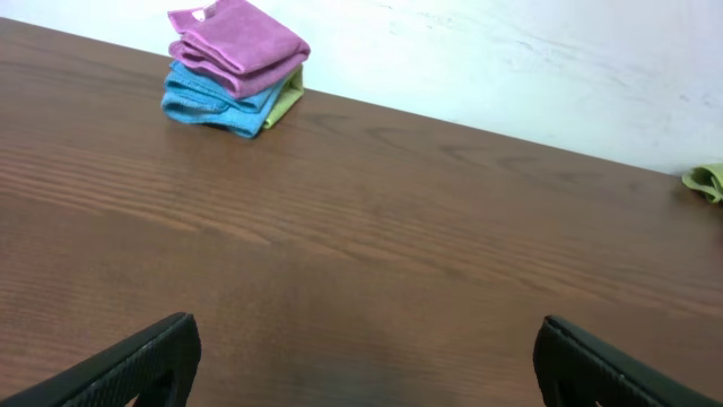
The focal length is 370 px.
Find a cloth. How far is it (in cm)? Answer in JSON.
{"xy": [205, 106], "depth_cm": 42.0}
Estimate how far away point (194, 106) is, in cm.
41.9
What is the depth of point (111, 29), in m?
0.559
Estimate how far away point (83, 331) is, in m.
0.228
